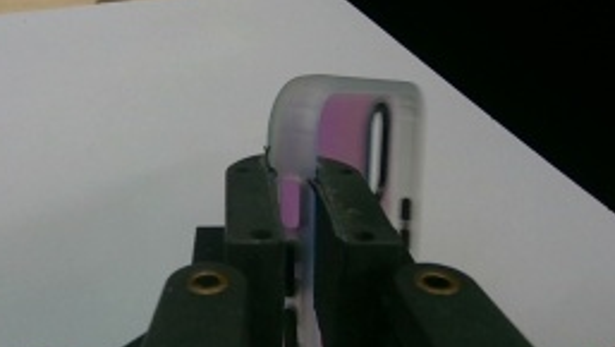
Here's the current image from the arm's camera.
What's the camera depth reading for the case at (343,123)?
About 5.4 inches

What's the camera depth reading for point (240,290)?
About 2.8 inches

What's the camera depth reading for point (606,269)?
About 16.4 inches

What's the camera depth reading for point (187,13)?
About 17.4 inches

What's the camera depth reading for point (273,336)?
About 3.3 inches

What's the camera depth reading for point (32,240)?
About 9.5 inches

